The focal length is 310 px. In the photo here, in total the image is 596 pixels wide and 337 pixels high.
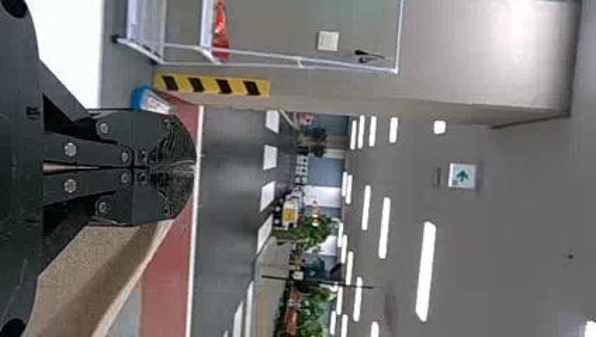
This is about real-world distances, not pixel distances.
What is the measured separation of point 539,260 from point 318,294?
1194.7 centimetres

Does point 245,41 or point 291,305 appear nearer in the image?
point 245,41

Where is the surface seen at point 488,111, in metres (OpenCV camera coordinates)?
(1.301, -0.381, 2.064)

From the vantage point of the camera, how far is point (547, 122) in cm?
204.8

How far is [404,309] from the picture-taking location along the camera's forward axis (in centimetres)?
475.7

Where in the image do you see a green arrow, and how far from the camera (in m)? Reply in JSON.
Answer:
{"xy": [461, 174], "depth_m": 2.833}

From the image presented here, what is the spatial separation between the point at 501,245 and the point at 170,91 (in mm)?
2828

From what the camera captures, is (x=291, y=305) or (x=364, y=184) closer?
(x=364, y=184)

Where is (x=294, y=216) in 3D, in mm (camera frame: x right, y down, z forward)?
(-107, 1454, 8906)

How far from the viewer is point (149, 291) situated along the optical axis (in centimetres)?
226.9

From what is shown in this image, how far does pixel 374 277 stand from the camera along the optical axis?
6970 mm

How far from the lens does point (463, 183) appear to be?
9.301 ft

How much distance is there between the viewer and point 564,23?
1857 mm

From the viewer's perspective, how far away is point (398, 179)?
573.6 cm

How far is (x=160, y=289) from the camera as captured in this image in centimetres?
245.8

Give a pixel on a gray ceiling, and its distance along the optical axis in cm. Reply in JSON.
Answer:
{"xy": [526, 216], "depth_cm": 218.7}

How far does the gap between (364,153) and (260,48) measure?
8038 mm

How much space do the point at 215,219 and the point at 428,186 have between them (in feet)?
9.402

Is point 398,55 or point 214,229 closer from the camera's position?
point 398,55
